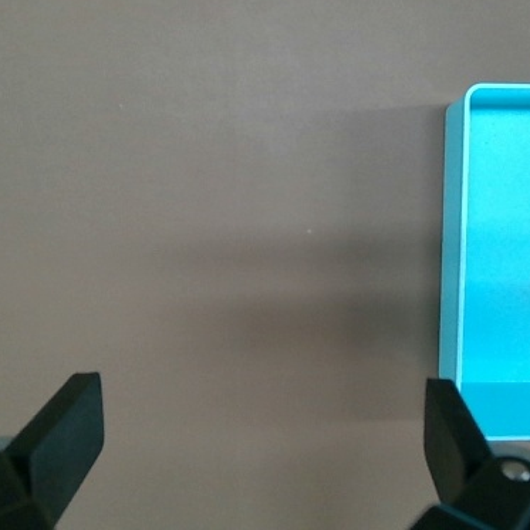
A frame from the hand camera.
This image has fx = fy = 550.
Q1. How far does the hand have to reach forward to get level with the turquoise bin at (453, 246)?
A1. about 352 mm

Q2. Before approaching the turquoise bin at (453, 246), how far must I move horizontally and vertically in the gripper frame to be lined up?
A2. 155 mm right, 33 mm down

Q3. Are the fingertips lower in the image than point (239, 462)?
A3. no

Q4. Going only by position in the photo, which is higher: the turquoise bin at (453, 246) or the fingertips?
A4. the turquoise bin at (453, 246)

